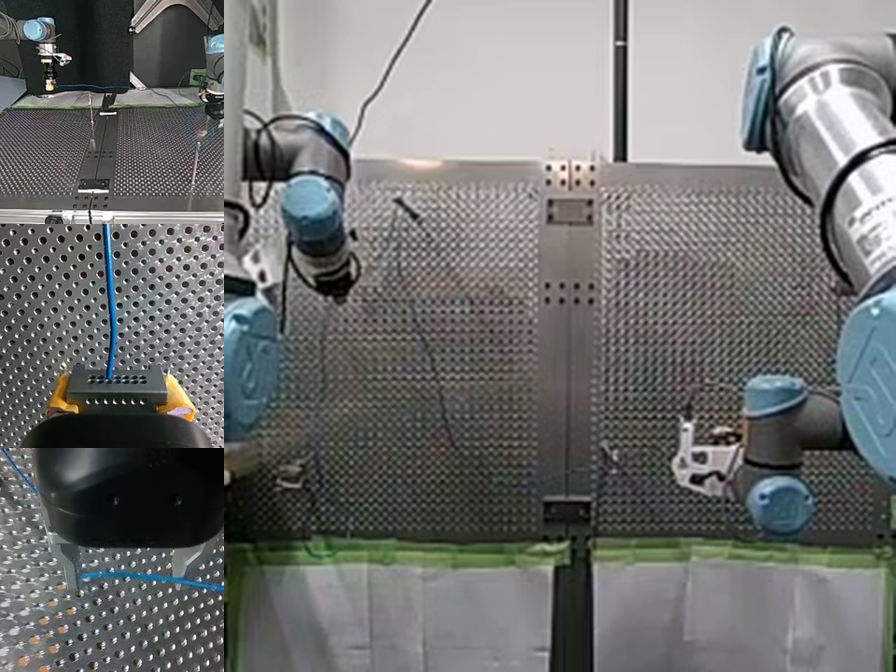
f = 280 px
At what distance from the camera does pixel column 11, row 486 appear? (Unit: cm) No need to be exact.
Answer:
33 cm
Distance from camera to pixel column 155, row 598: does it exceed 20 cm?
Answer:
yep
What's the camera depth reading for pixel column 77, row 619? (Unit: cm) No need to be exact.
Answer:
28 cm
